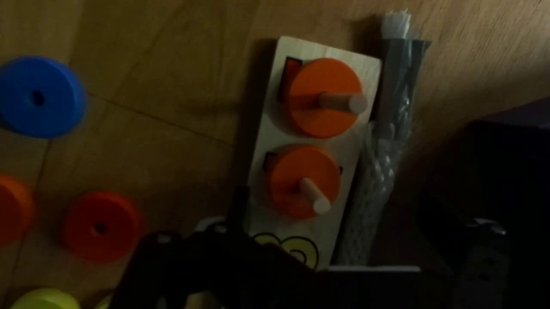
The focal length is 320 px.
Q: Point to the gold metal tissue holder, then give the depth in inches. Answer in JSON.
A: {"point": null, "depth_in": null}
Q: What's the depth to the surface at [260, 204] (inches)? Answer in JSON.
A: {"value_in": 6.5}
Q: Please tell me the depth of the light wooden holder as seen from the camera. [inches] Answer in JSON.
A: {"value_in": 6.3}
